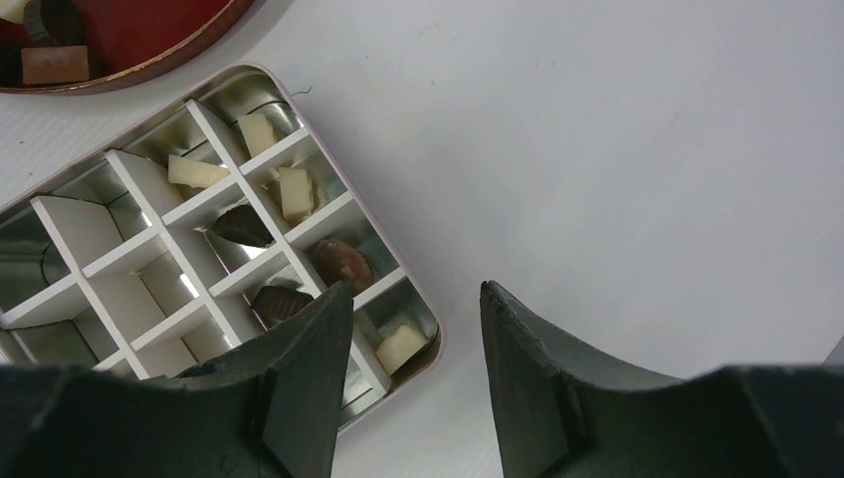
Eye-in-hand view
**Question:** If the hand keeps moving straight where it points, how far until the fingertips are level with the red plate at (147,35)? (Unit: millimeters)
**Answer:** Around 185 mm to go.

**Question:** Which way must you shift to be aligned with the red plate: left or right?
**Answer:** Left, as far as I can tell.

